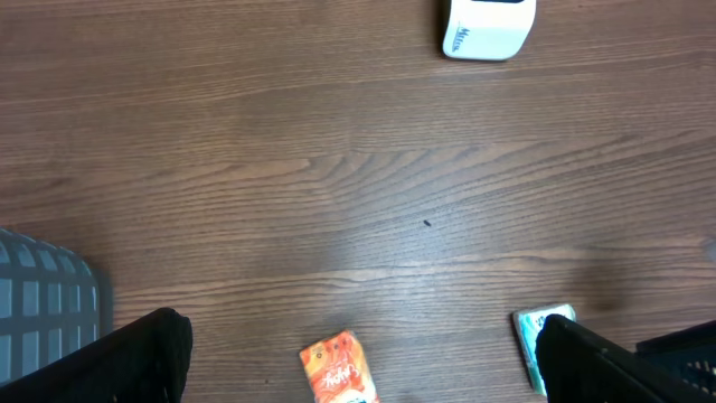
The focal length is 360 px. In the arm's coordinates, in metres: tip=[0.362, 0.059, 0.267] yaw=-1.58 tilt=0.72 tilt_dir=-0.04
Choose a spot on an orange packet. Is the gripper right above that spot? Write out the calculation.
Orange packet: at (333, 358)
Going straight down, the gripper lands at: (350, 308)
Offset right in the image ≈ -0.014 m
Offset up in the image ≈ -0.043 m
Image right, in the arm's axes = (cos(yaw), sin(yaw)) = (cos(-1.58), sin(-1.58)) = (-0.009, -1.000)
Image up, in the arm's axes = (-sin(yaw), cos(yaw)) = (1.000, -0.009)
Move = offset right × image right + offset up × image up = -0.014 × (-0.009, -1.000) + (-0.043) × (1.000, -0.009) = (-0.043, 0.014) m
Goal = tip + move = (0.362, 0.059) + (-0.043, 0.014) = (0.319, 0.073) m
Length of the move = √((-0.043)² + 0.014²) = 0.045 m
Lined up (within 0.02 m)? 0.045 ≥ 0.02, so no
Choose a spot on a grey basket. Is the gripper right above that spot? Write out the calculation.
Grey basket: at (56, 294)
Going straight down, the gripper lands at: (350, 308)
Offset right in the image ≈ -0.214 m
Offset up in the image ≈ 0.008 m
Image right, in the arm's axes = (cos(yaw), sin(yaw)) = (cos(-1.58), sin(-1.58)) = (-0.009, -1.000)
Image up, in the arm's axes = (-sin(yaw), cos(yaw)) = (1.000, -0.009)
Move = offset right × image right + offset up × image up = -0.214 × (-0.009, -1.000) + 0.008 × (1.000, -0.009) = (0.010, 0.214) m
Goal = tip + move = (0.362, 0.059) + (0.010, 0.214) = (0.372, 0.273) m
Length of the move = √(0.010² + 0.214²) = 0.214 m
Lined up (within 0.02 m)? 0.214 ≥ 0.02, so no
